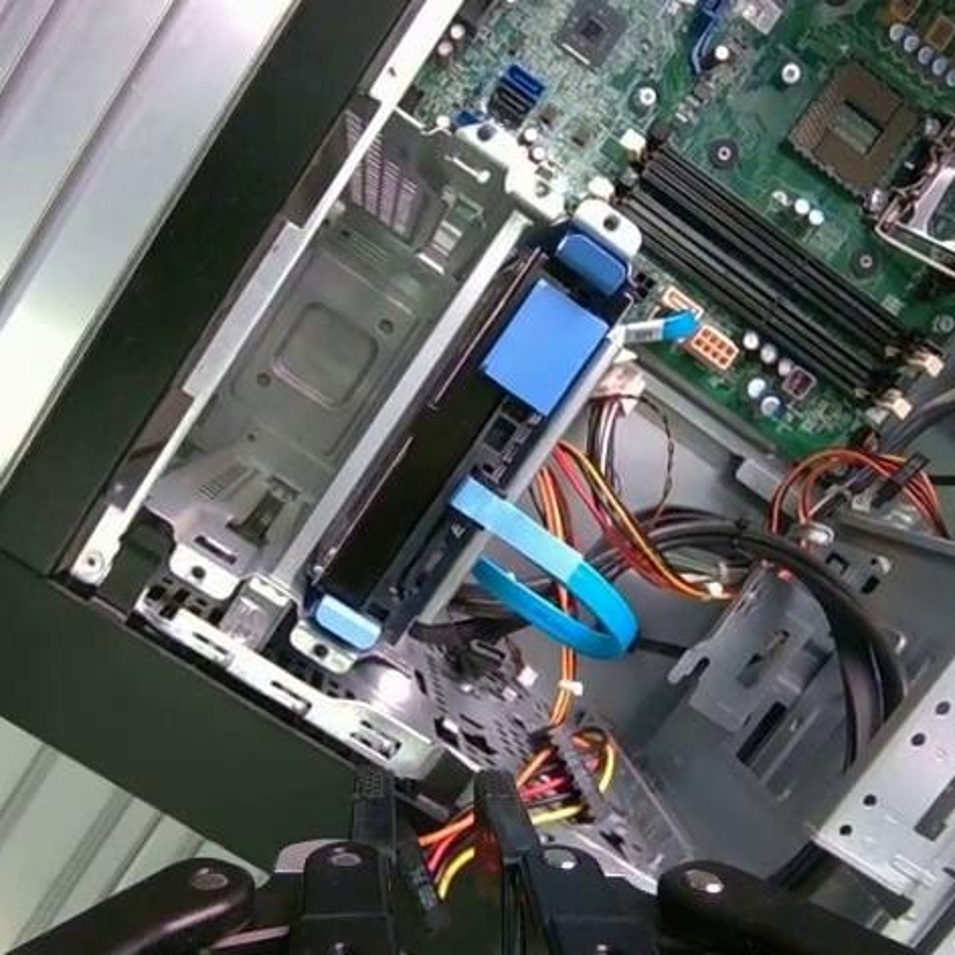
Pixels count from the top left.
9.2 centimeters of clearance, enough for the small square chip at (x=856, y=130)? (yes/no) yes
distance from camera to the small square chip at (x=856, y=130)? ~12.5 inches
